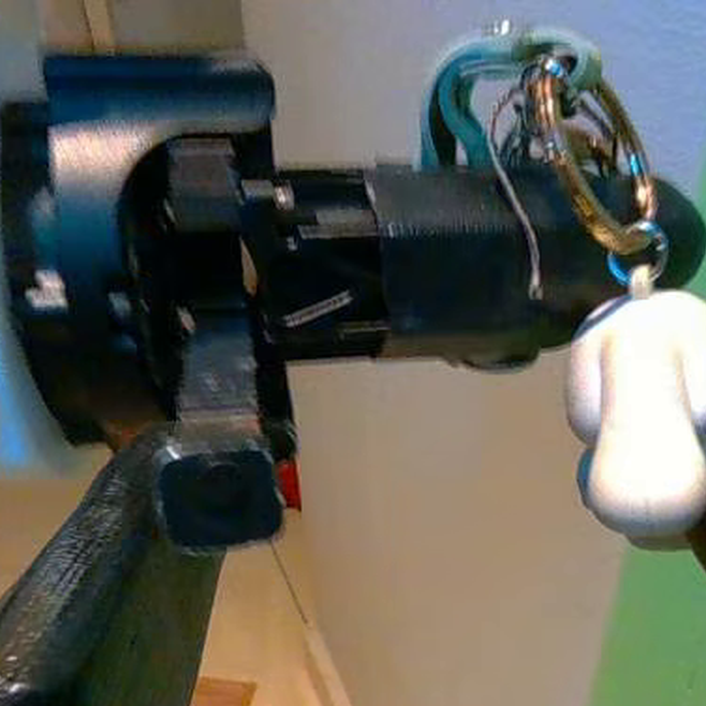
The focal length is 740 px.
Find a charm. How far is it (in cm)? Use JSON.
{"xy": [656, 422], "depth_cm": 9.5}
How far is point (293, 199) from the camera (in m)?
0.112
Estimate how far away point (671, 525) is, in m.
0.093
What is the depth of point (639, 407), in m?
0.096
